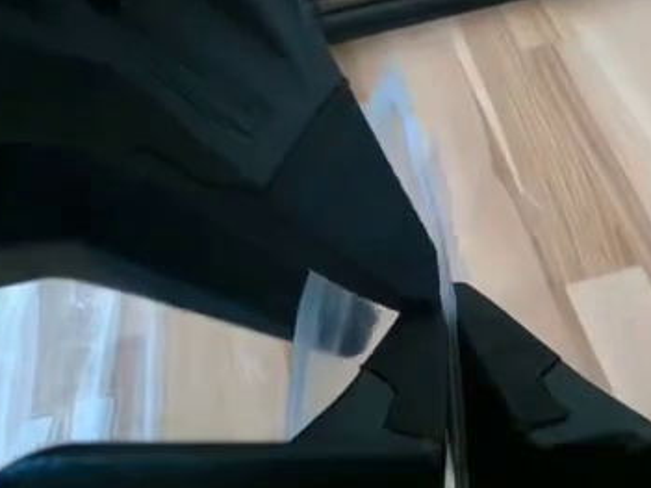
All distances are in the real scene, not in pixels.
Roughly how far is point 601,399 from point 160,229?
0.078 metres

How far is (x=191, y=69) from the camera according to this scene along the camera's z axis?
0.083 m

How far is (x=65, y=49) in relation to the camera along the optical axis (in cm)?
6.8

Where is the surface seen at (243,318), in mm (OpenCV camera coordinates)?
(-14, 13, 111)

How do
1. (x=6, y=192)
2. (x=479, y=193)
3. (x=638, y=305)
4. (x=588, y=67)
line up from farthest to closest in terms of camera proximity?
(x=588, y=67) → (x=479, y=193) → (x=638, y=305) → (x=6, y=192)

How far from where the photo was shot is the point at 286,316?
11.0cm

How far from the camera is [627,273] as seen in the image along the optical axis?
12.05 inches

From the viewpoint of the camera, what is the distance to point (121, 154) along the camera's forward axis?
8.0 cm

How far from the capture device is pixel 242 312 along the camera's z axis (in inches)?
4.31

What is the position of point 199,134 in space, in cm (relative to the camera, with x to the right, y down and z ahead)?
(-1.6, -1.4, 7.8)

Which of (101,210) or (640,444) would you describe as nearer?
(640,444)

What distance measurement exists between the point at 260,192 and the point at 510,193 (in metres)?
0.287

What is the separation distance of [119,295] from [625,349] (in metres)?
0.273

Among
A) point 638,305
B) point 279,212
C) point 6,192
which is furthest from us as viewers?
point 638,305

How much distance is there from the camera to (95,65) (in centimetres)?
7.0

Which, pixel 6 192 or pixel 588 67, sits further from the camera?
pixel 588 67

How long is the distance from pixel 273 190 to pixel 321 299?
0.033 m

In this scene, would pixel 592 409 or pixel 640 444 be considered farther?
pixel 592 409

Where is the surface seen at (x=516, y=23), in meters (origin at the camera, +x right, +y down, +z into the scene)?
(0.138, -0.159, 0.416)

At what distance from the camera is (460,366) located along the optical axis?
0.083 metres

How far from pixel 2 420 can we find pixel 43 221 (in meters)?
0.266

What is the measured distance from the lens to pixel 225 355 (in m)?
0.324

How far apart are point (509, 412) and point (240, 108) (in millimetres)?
54
